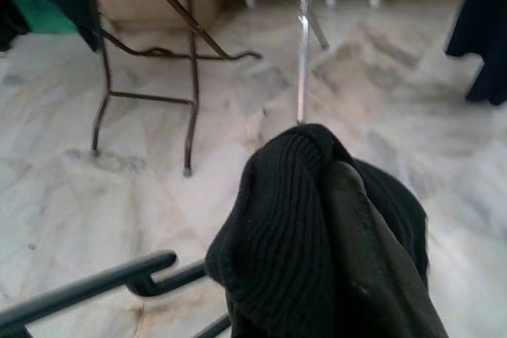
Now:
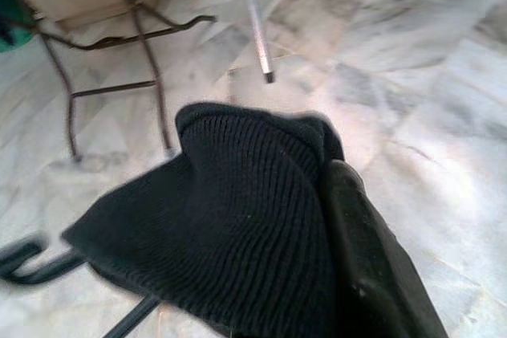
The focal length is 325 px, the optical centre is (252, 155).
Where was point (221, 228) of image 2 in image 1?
on the gripper
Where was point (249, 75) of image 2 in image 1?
[281, 118]
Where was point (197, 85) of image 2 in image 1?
[230, 115]
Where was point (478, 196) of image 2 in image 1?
[484, 298]
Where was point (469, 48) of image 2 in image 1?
[498, 150]
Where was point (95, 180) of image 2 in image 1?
[108, 179]
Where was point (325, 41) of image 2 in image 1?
[361, 106]
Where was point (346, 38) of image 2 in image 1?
[381, 108]
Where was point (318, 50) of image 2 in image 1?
[352, 112]
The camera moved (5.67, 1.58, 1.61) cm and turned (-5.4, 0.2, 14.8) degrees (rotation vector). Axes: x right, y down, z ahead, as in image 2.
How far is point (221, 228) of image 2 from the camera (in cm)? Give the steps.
In image 1: it moves with the camera, so can't triangulate
Estimated depth ≈ 6.6 cm
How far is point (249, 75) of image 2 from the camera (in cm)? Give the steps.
In image 1: (281, 118)
Lens distortion: small
With the camera's turn undone = (281, 118) rotated by (5.4, -0.2, -14.8) degrees = (266, 81)
Shift in x = 266 - 249 = 17 px
Pixels from centre = 266 - 252 = 14 px
Depth = (focal length × move right - pixels from centre × move ahead) / shift = (325 × 5.67 - 14 × 1.61) / 17 = (1842.75 - 22.54) / 17 = 1820.21 / 17 = 107.1 cm
